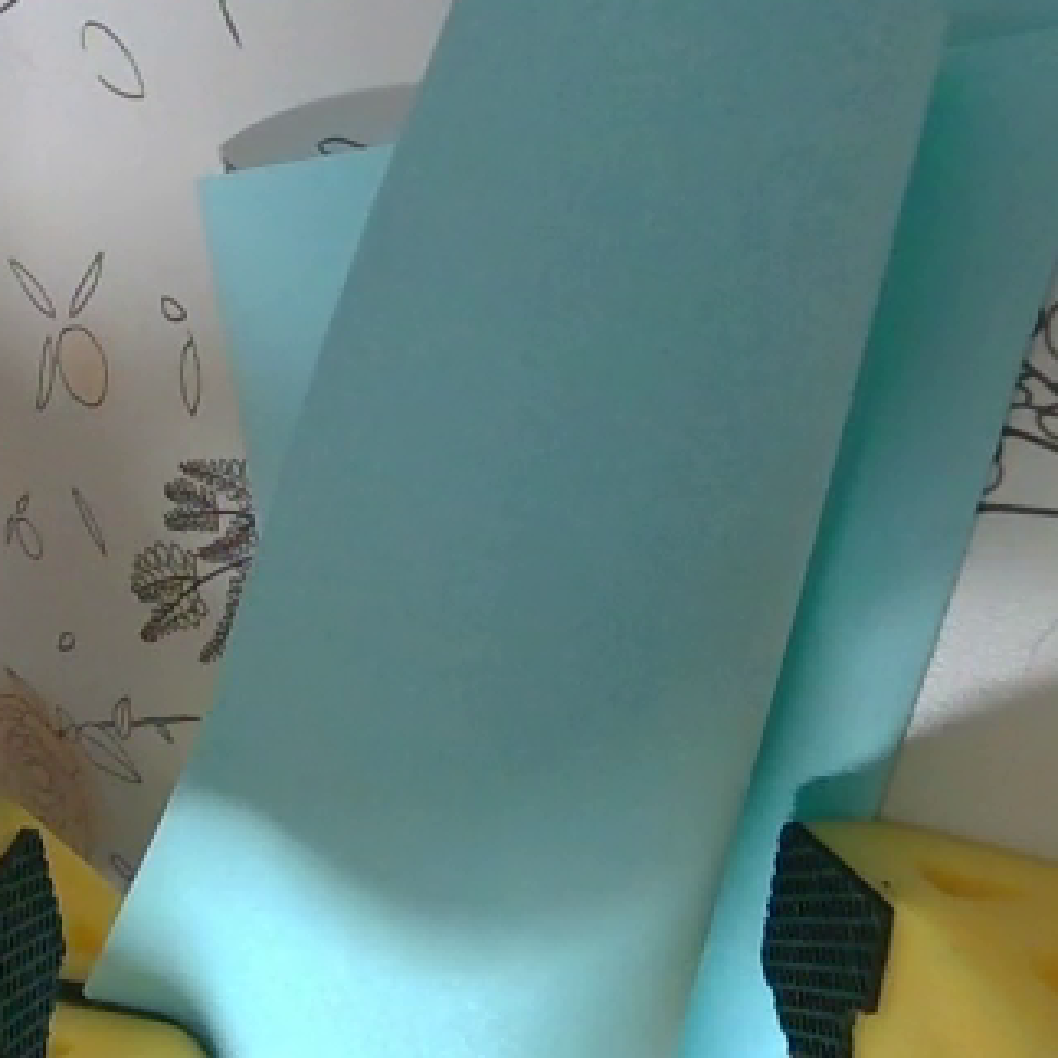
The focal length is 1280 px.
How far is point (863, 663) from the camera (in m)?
0.084
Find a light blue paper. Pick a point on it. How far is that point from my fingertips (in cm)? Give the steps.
Where the fingertips would meet: at (422, 882), depth ≈ 9.3 cm
Light blue paper: at (420, 895), depth ≈ 8.8 cm
Forward = object depth - fingertip depth = 8.8 - 9.3 = -0.5 cm
Right of the fingertips ≈ 0.0 cm
Down from the fingertips ≈ -0.1 cm
Total distance = √(forward² + right² + down²) = √((-0.5)² + 0.0² + (-0.1)²) = 0.5 cm
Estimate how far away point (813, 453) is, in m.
0.075
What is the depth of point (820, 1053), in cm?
8.9
